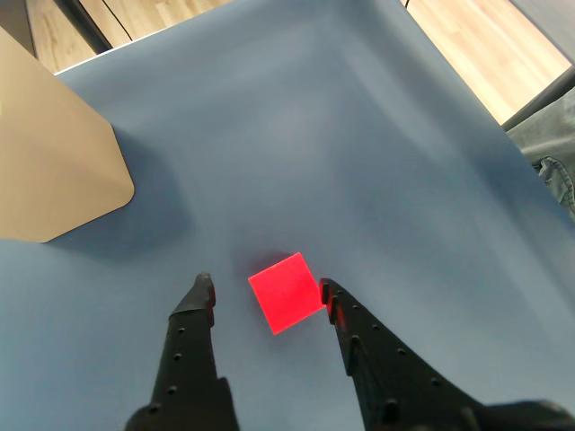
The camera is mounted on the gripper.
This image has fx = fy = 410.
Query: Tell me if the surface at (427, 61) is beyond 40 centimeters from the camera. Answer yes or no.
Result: No.
